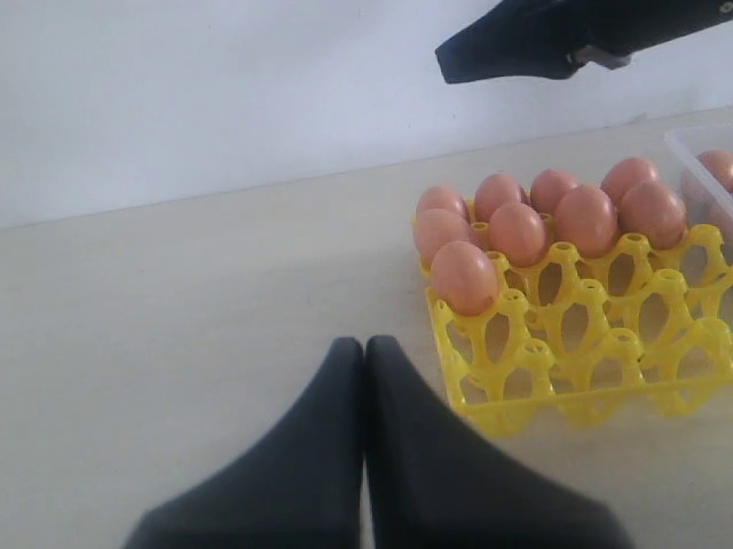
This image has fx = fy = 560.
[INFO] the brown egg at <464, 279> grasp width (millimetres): 46
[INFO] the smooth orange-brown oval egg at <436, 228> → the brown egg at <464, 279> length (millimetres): 66
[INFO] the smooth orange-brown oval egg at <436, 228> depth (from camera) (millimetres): 404
